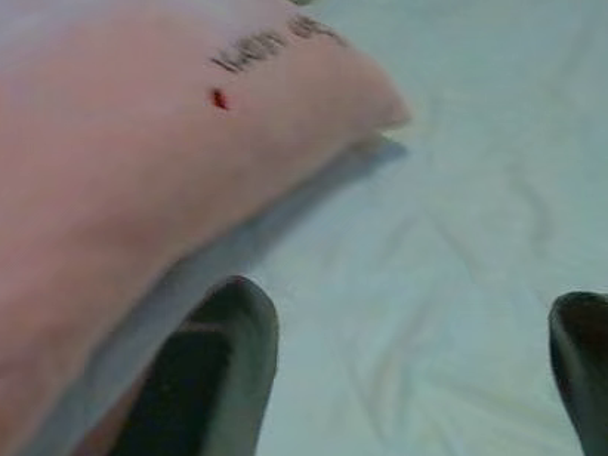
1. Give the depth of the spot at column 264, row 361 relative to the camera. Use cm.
9 cm or so.
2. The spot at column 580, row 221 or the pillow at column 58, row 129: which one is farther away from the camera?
That would be the spot at column 580, row 221.
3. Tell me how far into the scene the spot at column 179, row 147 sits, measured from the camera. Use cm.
Looks like 26 cm.
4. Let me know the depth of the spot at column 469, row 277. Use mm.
Roughly 332 mm.
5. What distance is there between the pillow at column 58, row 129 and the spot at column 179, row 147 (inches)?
2 in or so.
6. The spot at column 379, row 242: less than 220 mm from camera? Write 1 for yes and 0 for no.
0
